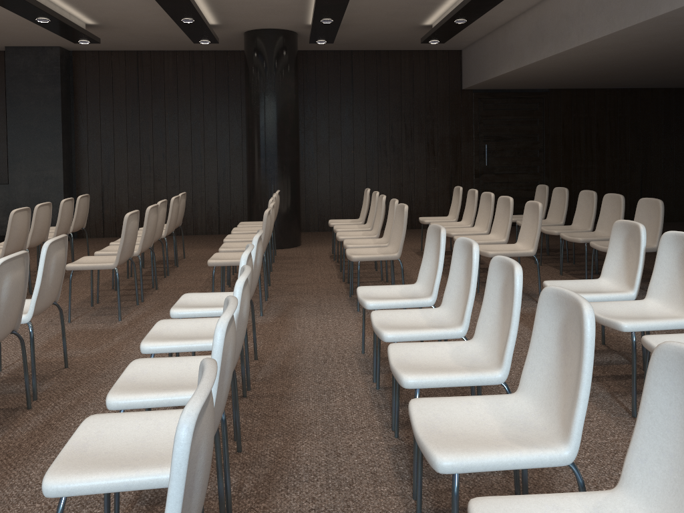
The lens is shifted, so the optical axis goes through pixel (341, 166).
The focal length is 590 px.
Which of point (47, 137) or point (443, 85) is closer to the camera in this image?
point (47, 137)

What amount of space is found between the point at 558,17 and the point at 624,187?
530 centimetres

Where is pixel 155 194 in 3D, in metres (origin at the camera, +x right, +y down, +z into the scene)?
(-3.18, 0.49, 9.96)

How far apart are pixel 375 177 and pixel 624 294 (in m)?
6.76

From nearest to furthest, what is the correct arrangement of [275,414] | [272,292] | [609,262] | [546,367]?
1. [546,367]
2. [275,414]
3. [609,262]
4. [272,292]

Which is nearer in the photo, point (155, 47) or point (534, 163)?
point (155, 47)

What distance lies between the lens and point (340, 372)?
367 centimetres

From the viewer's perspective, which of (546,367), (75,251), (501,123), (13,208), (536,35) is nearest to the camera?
(546,367)

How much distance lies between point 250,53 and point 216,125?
6.62 feet

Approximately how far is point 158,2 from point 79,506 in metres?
4.76

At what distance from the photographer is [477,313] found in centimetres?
494

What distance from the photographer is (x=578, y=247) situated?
26.8ft

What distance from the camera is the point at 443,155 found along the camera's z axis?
1037 centimetres

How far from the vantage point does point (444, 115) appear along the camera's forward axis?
10.4m

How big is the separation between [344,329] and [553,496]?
310 centimetres

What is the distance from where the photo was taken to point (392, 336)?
2.91m

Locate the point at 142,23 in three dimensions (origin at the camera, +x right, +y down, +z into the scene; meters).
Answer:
(-2.69, -1.92, 7.88)

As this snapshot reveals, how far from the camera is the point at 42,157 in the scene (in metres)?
9.41

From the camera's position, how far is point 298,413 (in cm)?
310

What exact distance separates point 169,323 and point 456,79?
8138mm

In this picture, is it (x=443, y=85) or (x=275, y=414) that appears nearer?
(x=275, y=414)

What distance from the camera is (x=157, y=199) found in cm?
996

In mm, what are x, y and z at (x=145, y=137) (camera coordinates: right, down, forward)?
(-3324, -477, 9924)
